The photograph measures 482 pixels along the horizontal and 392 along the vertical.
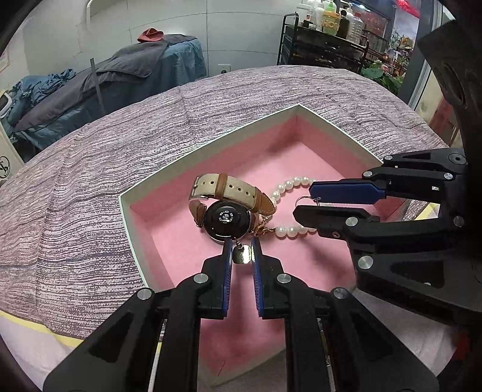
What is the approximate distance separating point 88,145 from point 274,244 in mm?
320

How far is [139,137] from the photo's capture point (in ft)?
0.765

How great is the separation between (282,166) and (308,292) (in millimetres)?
144

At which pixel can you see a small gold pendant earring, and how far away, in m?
(241,255), 0.118 m

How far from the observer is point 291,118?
184mm

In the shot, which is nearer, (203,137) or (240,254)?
(240,254)

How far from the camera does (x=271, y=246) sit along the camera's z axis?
0.146m

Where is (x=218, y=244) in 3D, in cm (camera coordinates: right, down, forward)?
(-1.9, 4.1, 15.0)

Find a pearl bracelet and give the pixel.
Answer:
(289,231)

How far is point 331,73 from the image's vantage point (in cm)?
34.6

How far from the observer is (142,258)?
0.105 metres

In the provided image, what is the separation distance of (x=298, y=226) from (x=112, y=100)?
2.634ft

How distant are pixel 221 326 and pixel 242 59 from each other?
138.0 cm

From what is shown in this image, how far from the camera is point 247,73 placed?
12.98 inches

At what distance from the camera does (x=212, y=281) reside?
0.079 m

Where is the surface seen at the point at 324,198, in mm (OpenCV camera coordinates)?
(65, 3, 133)

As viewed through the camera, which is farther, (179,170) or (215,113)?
(215,113)

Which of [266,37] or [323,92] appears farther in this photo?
[266,37]

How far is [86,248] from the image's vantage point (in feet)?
0.446
